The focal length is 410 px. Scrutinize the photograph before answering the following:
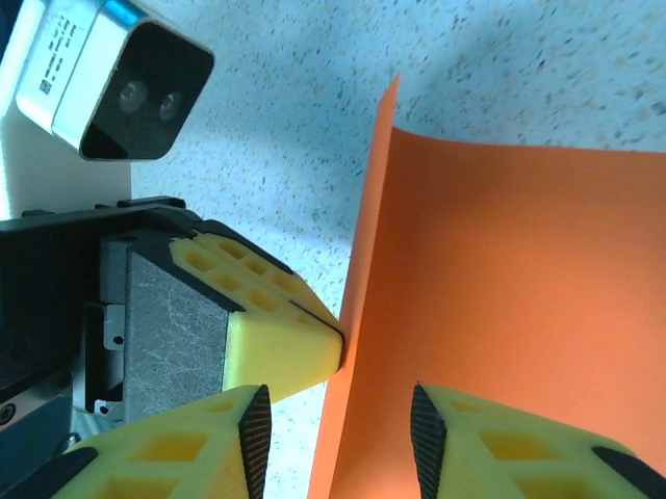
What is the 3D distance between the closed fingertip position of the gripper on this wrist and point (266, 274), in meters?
0.062

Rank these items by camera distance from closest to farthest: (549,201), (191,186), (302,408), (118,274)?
(118,274) → (549,201) → (302,408) → (191,186)

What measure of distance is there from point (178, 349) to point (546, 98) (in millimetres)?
157

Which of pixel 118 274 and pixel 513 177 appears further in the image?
pixel 513 177

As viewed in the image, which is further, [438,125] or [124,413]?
[438,125]

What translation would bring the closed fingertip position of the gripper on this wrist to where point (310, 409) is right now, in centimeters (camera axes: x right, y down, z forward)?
(-1.6, 5.9, 15.1)

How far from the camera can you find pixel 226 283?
0.126m

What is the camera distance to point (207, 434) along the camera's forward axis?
6.9 cm

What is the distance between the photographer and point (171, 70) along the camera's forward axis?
4.87 inches

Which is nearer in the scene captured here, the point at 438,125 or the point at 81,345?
the point at 81,345

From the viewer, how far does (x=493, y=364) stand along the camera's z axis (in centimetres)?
16.4

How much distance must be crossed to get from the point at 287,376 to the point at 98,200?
98mm

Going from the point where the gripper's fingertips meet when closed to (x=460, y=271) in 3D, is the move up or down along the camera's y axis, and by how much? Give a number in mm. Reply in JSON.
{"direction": "up", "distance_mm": 27}

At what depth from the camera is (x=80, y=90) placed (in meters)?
0.109

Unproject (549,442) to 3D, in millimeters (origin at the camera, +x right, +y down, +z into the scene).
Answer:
(34, 30, 64)

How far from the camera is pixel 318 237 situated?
245 mm

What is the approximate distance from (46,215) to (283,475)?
0.712ft

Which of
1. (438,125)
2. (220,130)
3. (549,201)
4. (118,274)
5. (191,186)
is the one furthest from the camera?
(191,186)

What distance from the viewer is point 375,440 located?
0.649ft

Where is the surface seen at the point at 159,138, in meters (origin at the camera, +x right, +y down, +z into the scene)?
(-0.060, -0.040, 0.139)

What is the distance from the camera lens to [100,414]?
0.432ft

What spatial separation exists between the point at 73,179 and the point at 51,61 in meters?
0.043

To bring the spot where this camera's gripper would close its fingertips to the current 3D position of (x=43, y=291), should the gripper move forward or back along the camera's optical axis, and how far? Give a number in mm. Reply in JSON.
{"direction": "forward", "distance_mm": 18}

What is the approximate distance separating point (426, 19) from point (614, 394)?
178 millimetres

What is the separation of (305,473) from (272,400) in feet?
0.501

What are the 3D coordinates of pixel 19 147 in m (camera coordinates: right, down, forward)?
(-0.096, -0.033, 0.123)

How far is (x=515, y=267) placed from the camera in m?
0.159
